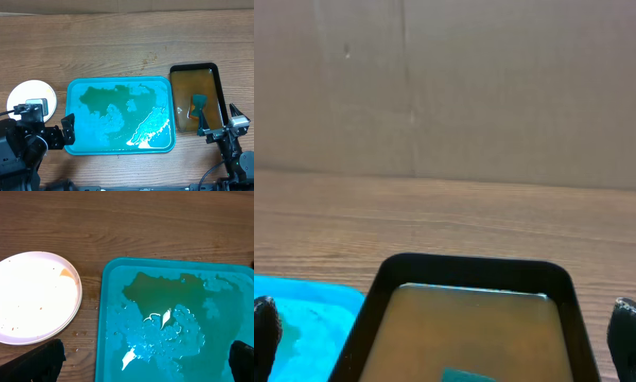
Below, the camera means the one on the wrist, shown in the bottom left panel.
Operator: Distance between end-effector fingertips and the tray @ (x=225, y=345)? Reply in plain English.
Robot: The gap between the jaw tips and the tray @ (x=225, y=345) is about 13.4 inches.
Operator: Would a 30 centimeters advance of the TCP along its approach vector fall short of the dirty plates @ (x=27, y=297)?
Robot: Nope.
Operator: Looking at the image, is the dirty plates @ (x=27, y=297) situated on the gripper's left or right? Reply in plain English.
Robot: For alignment with the dirty plates @ (x=27, y=297), the direction of travel is left.
